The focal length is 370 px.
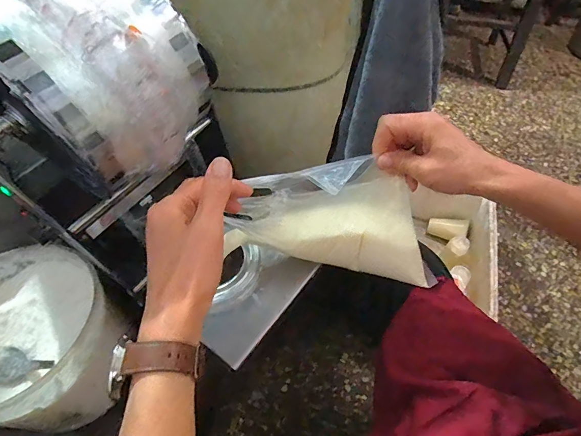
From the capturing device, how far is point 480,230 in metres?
0.994

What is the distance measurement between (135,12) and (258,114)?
0.408 metres

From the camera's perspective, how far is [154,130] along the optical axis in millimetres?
316

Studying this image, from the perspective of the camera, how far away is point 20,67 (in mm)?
254

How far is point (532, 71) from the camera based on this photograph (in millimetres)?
1658

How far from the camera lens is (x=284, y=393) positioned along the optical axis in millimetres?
922

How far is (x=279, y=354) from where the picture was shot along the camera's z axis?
3.186 ft

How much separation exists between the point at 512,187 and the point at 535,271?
0.906 meters

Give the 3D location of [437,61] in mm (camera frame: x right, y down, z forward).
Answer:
(173, -183, 424)

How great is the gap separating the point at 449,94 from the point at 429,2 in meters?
1.401

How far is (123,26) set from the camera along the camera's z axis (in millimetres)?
280

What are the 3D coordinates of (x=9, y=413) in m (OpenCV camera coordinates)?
(-0.302, 0.212, 0.427)

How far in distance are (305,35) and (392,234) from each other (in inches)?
14.52

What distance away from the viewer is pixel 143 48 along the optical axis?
0.291 metres

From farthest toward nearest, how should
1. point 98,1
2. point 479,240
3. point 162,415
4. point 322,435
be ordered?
point 479,240 > point 322,435 > point 98,1 > point 162,415

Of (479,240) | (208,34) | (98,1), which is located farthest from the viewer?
(479,240)

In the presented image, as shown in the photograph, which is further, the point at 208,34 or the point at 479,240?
the point at 479,240

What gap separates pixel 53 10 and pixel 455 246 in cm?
98.1

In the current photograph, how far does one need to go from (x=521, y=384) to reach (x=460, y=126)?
4.103ft

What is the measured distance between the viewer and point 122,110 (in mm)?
289

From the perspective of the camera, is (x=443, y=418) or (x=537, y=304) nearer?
(x=443, y=418)

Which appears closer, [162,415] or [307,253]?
[162,415]

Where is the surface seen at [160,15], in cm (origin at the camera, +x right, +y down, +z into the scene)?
(-10.1, -15.8, 29.9)
